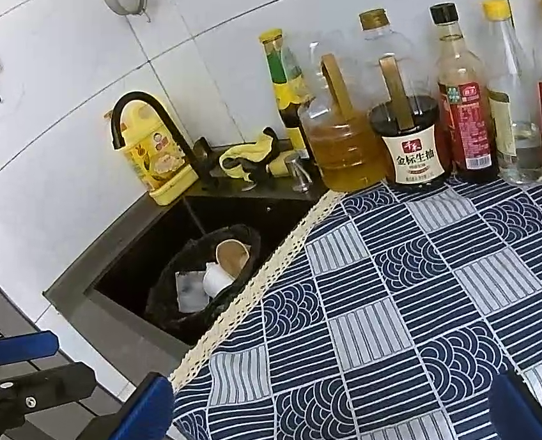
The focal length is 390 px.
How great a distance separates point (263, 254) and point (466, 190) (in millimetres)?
342

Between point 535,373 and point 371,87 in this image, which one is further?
point 371,87

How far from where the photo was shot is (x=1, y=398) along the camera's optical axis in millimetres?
129

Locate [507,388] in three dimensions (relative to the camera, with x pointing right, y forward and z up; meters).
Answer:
(0.065, 0.088, -0.046)

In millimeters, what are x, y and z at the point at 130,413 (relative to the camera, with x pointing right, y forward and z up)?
(-38, 88, -48)

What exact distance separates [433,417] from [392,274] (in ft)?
0.611

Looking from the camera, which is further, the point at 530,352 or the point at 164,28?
the point at 164,28

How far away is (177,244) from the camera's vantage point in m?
0.891

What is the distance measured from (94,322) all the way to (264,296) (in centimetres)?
35.4

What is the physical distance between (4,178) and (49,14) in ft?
1.209

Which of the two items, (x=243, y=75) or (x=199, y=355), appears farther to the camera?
(x=243, y=75)

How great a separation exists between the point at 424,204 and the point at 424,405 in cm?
27.6

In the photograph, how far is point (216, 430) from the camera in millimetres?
347

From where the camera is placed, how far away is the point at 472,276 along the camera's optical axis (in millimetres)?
370

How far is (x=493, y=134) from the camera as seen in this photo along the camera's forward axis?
17.53 inches

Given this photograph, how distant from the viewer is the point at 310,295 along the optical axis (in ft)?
1.496

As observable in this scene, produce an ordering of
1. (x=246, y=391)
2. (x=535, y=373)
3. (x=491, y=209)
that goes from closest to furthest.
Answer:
(x=535, y=373)
(x=246, y=391)
(x=491, y=209)

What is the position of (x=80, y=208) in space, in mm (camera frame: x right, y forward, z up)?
(-431, 814, 36)

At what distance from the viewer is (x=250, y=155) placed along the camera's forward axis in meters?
0.785

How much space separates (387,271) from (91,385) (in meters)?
0.347

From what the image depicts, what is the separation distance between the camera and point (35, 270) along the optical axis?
745 millimetres

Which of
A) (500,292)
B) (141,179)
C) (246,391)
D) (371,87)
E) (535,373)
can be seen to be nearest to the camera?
(535,373)

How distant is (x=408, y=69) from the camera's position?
0.469 m
